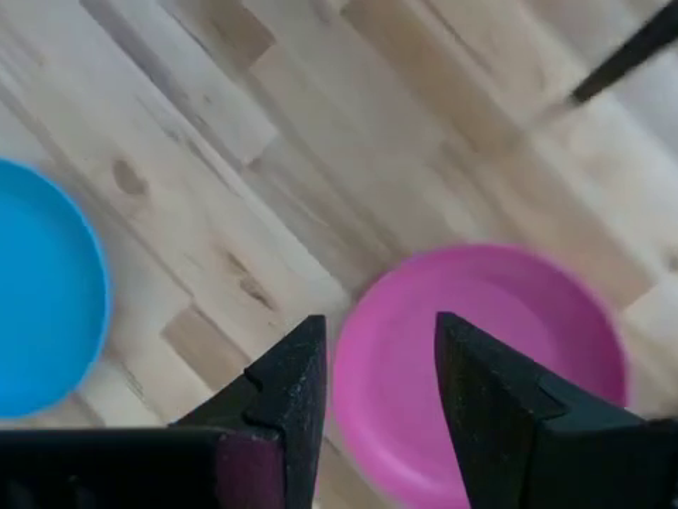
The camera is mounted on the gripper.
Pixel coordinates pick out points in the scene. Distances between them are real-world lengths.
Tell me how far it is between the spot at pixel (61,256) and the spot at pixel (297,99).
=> I get 22.1 centimetres.
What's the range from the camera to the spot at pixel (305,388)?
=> 7.1 centimetres, roughly.
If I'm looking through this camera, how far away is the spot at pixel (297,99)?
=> The camera is 33.2 centimetres from the spot at pixel (297,99).
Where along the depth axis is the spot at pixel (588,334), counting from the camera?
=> The camera is 30.4 centimetres from the spot at pixel (588,334).
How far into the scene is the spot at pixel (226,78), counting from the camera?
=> Roughly 33.7 centimetres.
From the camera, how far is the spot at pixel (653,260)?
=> 31.4 centimetres.
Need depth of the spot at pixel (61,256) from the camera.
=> I'd say 35.5 centimetres.
